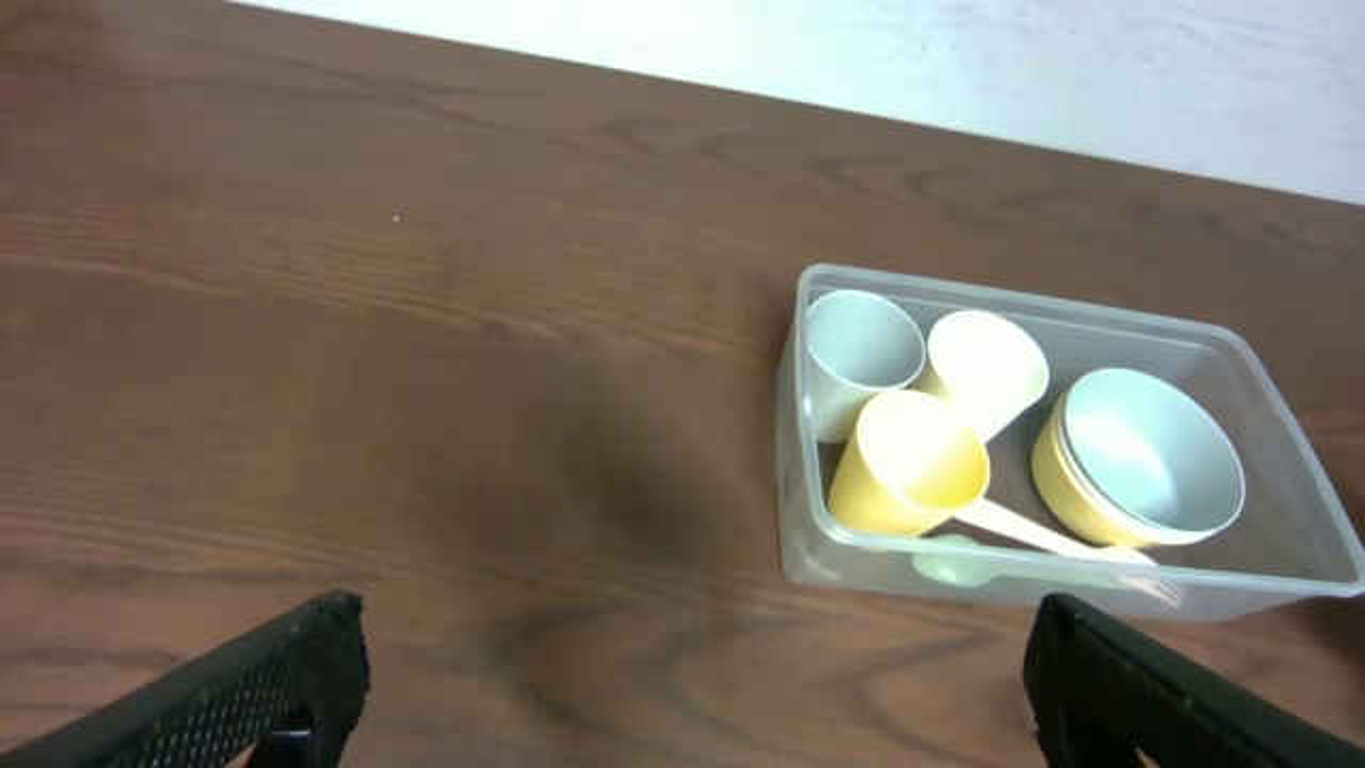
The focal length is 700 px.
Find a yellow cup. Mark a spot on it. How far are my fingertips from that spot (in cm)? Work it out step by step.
Where the fingertips would meet: pixel (680, 629), depth: about 9.5 cm
Yellow cup: pixel (892, 502), depth: about 36.4 cm
Forward = object depth - fingertip depth = 36.4 - 9.5 = 26.9 cm
Right of the fingertips: about 10.9 cm
Down from the fingertips: about 2.8 cm
Total distance = sqrt(forward^2 + right^2 + down^2) = sqrt(26.9^2 + 10.9^2 + 2.8^2) = 29.2 cm
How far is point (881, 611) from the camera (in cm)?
41.7
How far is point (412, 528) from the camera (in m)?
0.399
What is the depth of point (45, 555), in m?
0.359
